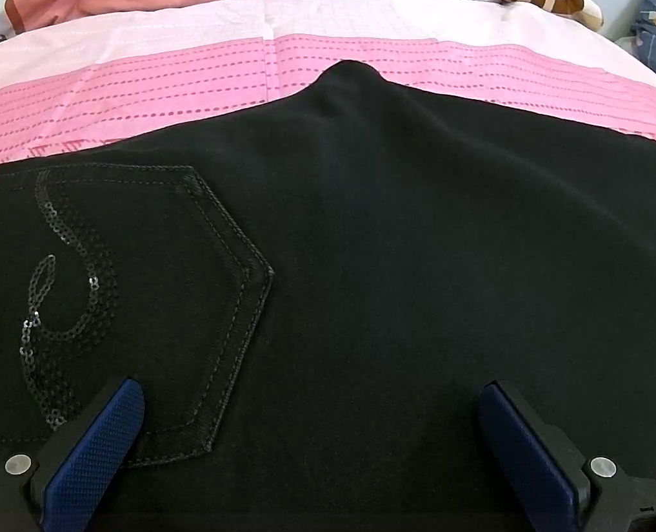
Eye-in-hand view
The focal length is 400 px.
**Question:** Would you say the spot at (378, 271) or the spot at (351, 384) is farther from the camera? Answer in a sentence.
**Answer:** My answer is the spot at (378, 271).

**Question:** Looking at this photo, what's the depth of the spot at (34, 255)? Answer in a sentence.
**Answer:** I'd estimate 11.0 centimeters.

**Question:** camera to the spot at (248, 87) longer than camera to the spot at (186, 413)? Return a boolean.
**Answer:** true

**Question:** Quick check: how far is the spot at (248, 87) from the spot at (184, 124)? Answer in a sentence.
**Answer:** It's about 7.1 centimeters.

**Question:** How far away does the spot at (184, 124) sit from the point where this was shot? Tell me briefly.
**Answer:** 17.8 centimeters.

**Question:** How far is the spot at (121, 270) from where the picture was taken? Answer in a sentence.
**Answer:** Its depth is about 11.8 centimeters.

